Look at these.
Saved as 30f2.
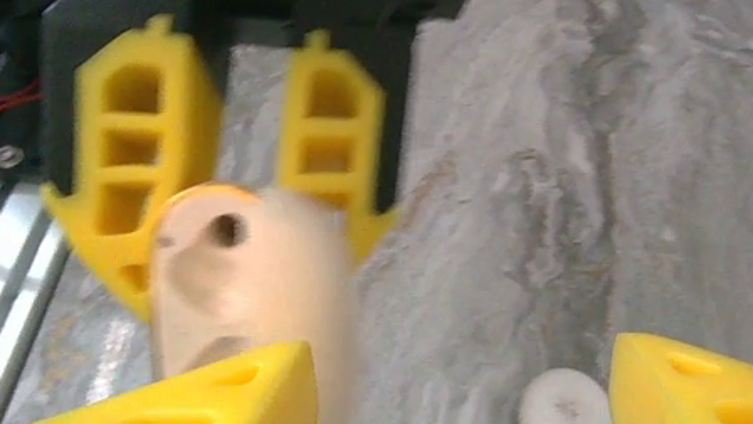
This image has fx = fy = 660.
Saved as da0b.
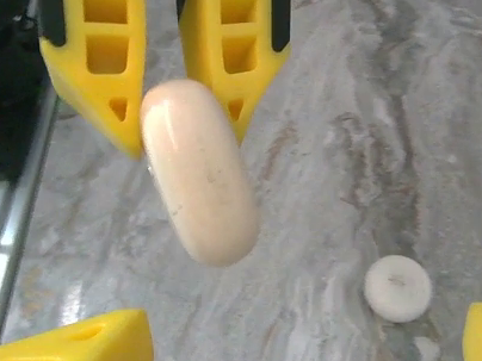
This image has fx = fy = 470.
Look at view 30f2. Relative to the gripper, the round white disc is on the right.
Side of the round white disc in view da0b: right.
